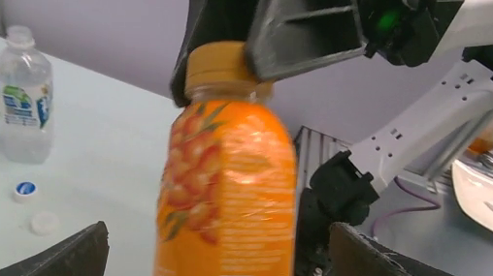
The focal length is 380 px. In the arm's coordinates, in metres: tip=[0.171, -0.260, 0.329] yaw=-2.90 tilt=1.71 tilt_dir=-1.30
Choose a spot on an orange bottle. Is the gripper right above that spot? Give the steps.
Orange bottle: pixel (225, 222)
Where the gripper would land: (216, 233)
Error right in the image ≈ 0.001 m
Error up in the image ≈ 0.001 m
Image right, in the arm's axes = (cos(yaw), sin(yaw)) = (cos(-2.90), sin(-2.90)) = (-0.971, -0.239)
Image up, in the arm's axes = (-sin(yaw), cos(yaw)) = (0.239, -0.971)
Move = error right × image right + error up × image up = 0.001 × (-0.971, -0.239) + 0.001 × (0.239, -0.971) = (-0.001, -0.001) m
Target = tip + move = (0.171, -0.260) + (-0.001, -0.001) = (0.170, -0.261) m
Length of the move = √((-0.001)² + (-0.001)²) = 0.001 m
Lined up (within 0.02 m)? 0.001 < 0.02, so yes
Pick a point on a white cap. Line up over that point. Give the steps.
White cap: pixel (45, 222)
Where the gripper would land: (216, 233)
Error right in the image ≈ -0.168 m
Error up in the image ≈ 0.247 m
Image right, in the arm's axes = (cos(yaw), sin(yaw)) = (cos(-2.90), sin(-2.90)) = (-0.971, -0.239)
Image up, in the arm's axes = (-sin(yaw), cos(yaw)) = (0.239, -0.971)
Move = error right × image right + error up × image up = -0.168 × (-0.971, -0.239) + 0.247 × (0.239, -0.971) = (0.222, -0.200) m
Target = tip + move = (0.171, -0.260) + (0.222, -0.200) = (0.393, -0.460) m
Length of the move = √(0.222² + (-0.200)²) = 0.299 m
Already lined up (within 0.02 m)? 0.299 ≥ 0.02, so no
